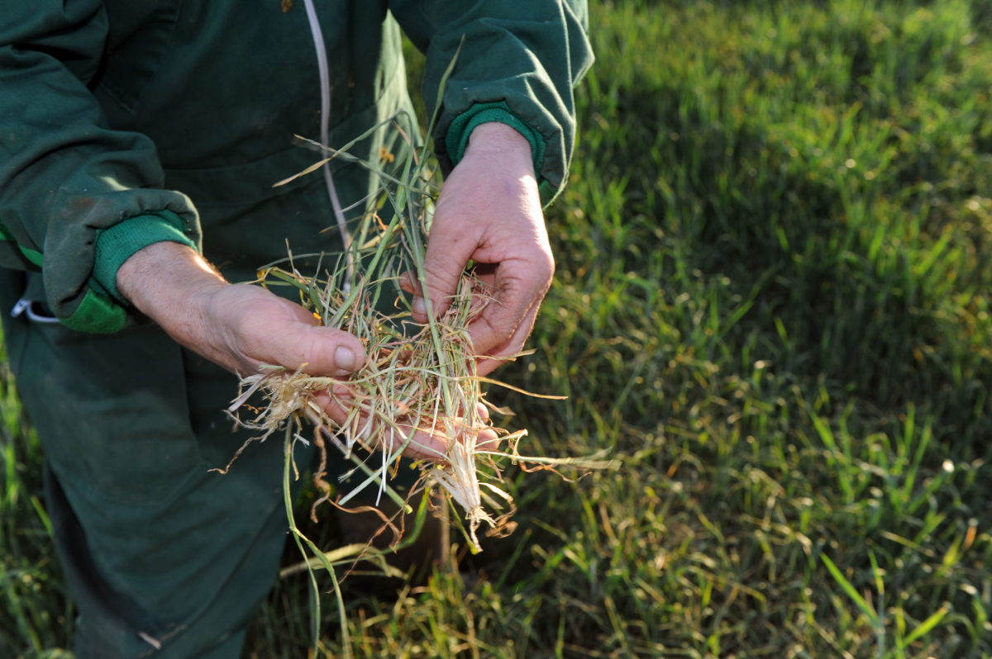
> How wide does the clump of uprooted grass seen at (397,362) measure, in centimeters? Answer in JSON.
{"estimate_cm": 18.6}
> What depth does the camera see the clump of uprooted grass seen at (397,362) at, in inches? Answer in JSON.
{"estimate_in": 35.7}
